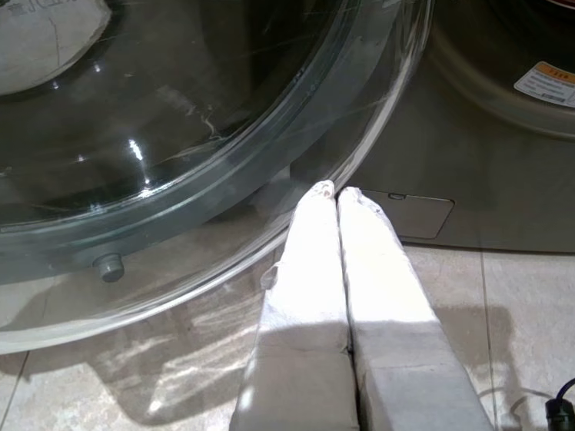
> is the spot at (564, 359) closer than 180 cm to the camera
yes
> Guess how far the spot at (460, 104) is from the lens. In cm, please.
about 54.9 cm
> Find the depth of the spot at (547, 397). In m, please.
about 0.690 m
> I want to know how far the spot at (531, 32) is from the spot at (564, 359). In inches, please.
about 18.7 in
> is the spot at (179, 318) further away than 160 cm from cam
no
